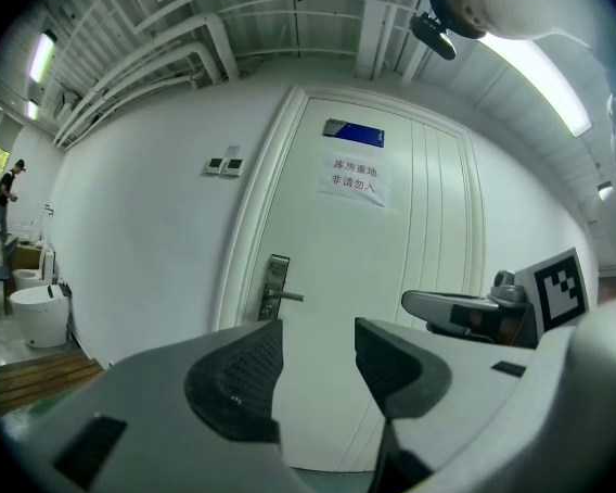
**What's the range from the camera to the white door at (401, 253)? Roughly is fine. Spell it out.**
five hundred seventy-four millimetres

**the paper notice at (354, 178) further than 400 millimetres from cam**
yes

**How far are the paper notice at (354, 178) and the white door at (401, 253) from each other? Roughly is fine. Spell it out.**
three hundred sixty millimetres

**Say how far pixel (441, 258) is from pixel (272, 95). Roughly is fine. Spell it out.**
one thousand two hundred thirty-five millimetres

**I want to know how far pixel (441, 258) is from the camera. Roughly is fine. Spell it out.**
five hundred fifty-five millimetres

